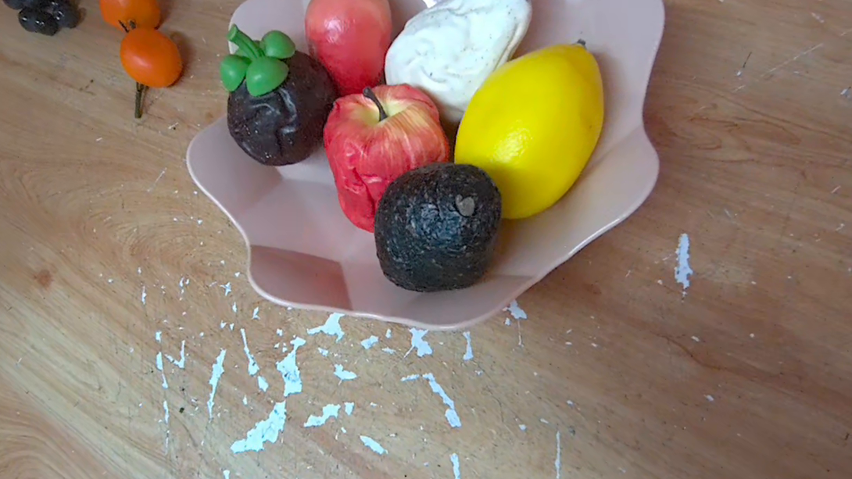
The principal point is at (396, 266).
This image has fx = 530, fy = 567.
Question: What are the camera-frame x, y, z coordinates of the red apple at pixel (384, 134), in millimetres? The axes are x right, y down, z forward.
Answer: (0, -58, 262)

Question: Relative to the camera, what is the 3D location of the dark avocado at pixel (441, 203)? Give three values in millimetres along the axes x right, y down, z forward.
Answer: (23, -21, 210)

Question: What would the coordinates of the lemon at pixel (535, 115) be in the camera's reference frame (x right, y down, z forward), in millimetres?
Answer: (69, -62, 240)

